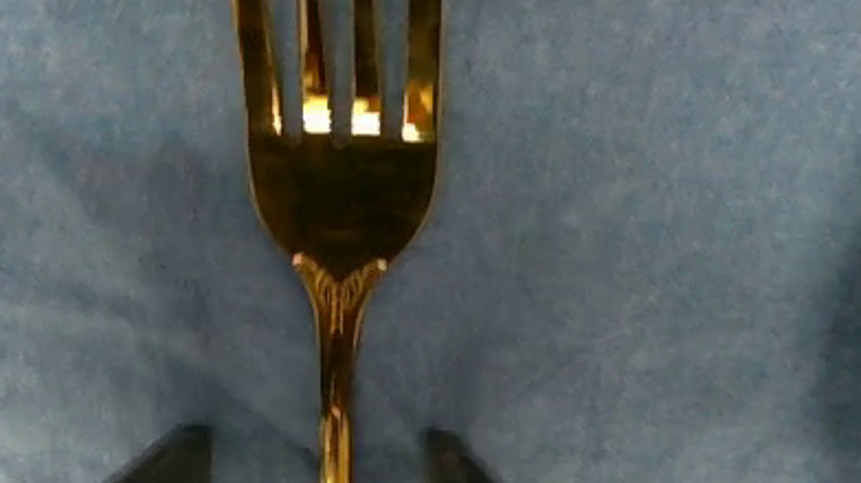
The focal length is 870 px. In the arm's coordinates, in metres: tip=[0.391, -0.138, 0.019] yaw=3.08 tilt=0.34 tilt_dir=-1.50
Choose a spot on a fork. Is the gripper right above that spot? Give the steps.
Fork: pixel (341, 194)
Spot straight below the gripper: (314, 447)
Gap right in the image ≈ 0.005 m
Gap up in the image ≈ 0.046 m
Image right, in the arm's axes = (cos(yaw), sin(yaw)) = (cos(3.08), sin(3.08)) = (-0.998, 0.062)
Image up, in the arm's axes = (-sin(yaw), cos(yaw)) = (-0.062, -0.998)
Move = gap right × image right + gap up × image up = 0.005 × (-0.998, 0.062) + 0.046 × (-0.062, -0.998) = (-0.008, -0.046) m
Goal = tip + move = (0.391, -0.138) + (-0.008, -0.046) = (0.383, -0.184) m
Length of the move = √((-0.008)² + (-0.046)²) = 0.047 m
Lined up (within 0.02 m)? 0.047 ≥ 0.02, so no
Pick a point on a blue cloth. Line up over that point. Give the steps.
Blue cloth: pixel (750, 40)
Spot straight below the gripper: (314, 447)
Gap right in the image ≈ 0.057 m
Gap up in the image ≈ 0.069 m
Image right, in the arm's axes = (cos(yaw), sin(yaw)) = (cos(3.08), sin(3.08)) = (-0.998, 0.062)
Image up, in the arm's axes = (-sin(yaw), cos(yaw)) = (-0.062, -0.998)
Move = gap right × image right + gap up × image up = 0.057 × (-0.998, 0.062) + 0.069 × (-0.062, -0.998) = (-0.061, -0.065) m
Goal = tip + move = (0.391, -0.138) + (-0.061, -0.065) = (0.330, -0.203) m
Length of the move = √((-0.061)² + (-0.065)²) = 0.089 m
Lined up to begin with (within 0.02 m)? 0.089 ≥ 0.02, so no
